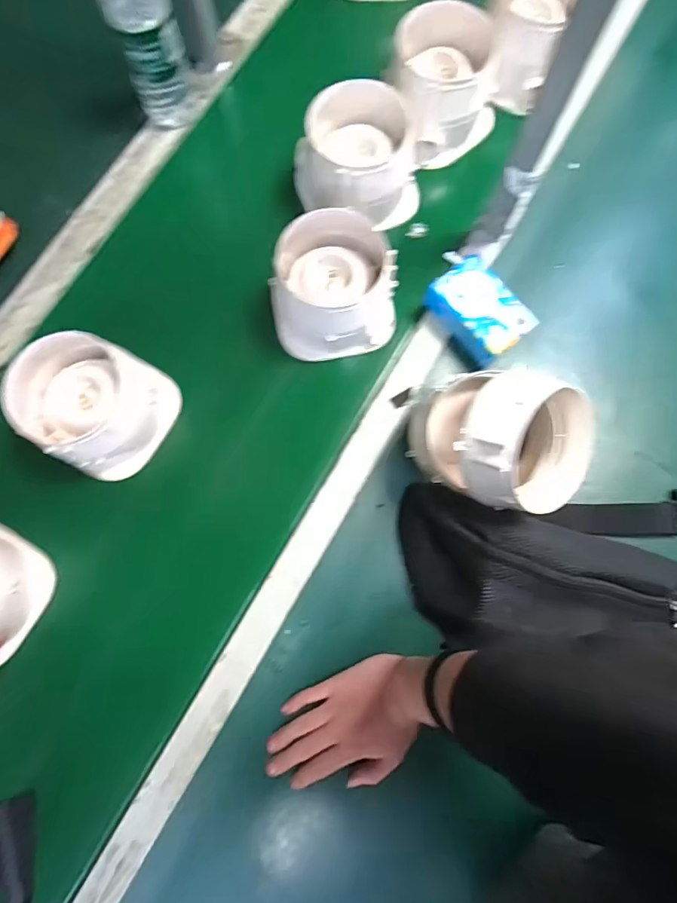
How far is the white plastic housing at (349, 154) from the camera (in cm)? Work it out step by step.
Endpoints: (380, 80), (381, 229)
Physical size: about 17.7 cm
Size in the image = sqrt((381 - 380)^2 + (229 - 80)^2) = 149 px
Focal length: about 460 px
Distance from the camera = focal length * physical size / size in the image = 460 * 17.7 / 149 = 54.6 cm
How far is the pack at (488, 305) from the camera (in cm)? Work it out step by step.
Endpoints: (444, 273), (512, 347)
Physical size: about 11.7 cm
Size in the image = sqrt((512 - 444)^2 + (347 - 273)^2) = 100 px
Distance from the camera = focal length * physical size / size in the image = 460 * 11.7 / 100 = 53.8 cm
